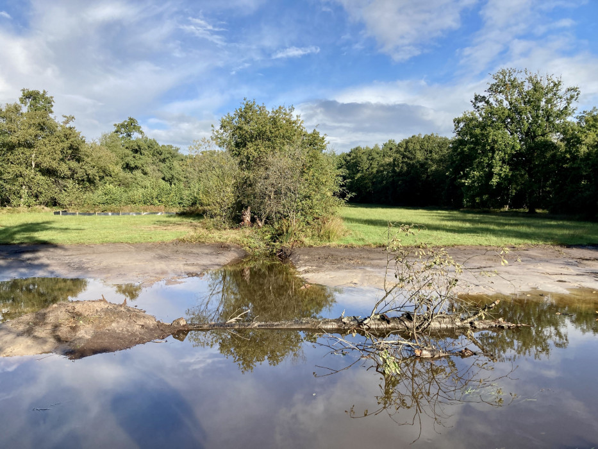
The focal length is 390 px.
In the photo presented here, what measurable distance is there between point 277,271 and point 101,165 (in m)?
35.2

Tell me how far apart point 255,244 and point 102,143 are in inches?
2151

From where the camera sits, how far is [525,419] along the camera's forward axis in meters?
4.48

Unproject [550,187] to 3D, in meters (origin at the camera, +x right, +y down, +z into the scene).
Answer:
(23.59, -3.45, 36.25)

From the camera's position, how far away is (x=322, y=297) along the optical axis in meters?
9.37

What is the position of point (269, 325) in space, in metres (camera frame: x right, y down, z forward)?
(-0.55, 1.87, 7.18)

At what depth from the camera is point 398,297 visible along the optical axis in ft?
30.0

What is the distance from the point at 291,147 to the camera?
18312 mm

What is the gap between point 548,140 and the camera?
118ft

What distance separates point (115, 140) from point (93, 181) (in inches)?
917

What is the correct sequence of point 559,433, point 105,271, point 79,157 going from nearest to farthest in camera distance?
point 559,433 → point 105,271 → point 79,157

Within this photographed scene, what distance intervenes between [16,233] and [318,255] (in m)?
14.5

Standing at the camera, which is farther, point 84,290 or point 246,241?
point 246,241

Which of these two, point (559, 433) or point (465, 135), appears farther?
point (465, 135)

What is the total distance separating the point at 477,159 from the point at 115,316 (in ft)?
129

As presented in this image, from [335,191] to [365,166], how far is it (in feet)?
201

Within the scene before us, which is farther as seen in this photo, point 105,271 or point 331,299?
point 105,271

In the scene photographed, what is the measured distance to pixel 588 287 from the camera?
9.89 meters

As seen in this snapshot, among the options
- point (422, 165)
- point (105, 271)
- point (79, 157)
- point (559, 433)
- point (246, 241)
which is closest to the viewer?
point (559, 433)

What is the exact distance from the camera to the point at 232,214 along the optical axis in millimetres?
20516

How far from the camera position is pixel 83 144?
38.8m

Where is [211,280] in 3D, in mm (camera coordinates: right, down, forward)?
(-2518, 1608, 11102)

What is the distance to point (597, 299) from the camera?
896 cm
